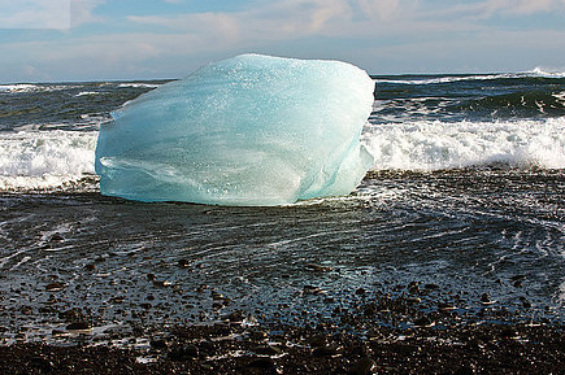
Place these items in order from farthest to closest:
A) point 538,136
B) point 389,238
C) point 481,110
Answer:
1. point 481,110
2. point 538,136
3. point 389,238

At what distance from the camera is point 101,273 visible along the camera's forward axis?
5.36 m

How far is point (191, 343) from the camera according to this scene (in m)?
3.89

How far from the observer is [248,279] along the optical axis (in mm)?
5195

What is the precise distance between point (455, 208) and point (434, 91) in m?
25.3

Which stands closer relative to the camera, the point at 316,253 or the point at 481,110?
the point at 316,253

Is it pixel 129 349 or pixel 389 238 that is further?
pixel 389 238

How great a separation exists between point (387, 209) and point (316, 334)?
385 centimetres

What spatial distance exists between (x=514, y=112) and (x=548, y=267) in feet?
56.0

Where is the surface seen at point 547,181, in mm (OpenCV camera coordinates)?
(3470, -85, 9586)

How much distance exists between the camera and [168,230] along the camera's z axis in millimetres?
6882

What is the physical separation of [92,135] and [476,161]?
6955mm

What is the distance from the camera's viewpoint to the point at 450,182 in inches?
380

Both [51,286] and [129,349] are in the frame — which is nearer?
[129,349]

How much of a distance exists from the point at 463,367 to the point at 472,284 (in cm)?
157

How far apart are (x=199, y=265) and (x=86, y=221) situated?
88.6 inches

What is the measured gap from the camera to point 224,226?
23.1 ft

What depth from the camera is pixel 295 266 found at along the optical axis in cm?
553

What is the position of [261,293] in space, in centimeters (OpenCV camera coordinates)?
(-14, 71, 484)

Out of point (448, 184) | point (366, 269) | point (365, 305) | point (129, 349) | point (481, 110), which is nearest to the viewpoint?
point (129, 349)

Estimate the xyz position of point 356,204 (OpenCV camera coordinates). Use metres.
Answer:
(0.83, 0.19, 8.13)

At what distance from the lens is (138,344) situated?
389 cm

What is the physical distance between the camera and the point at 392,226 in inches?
272
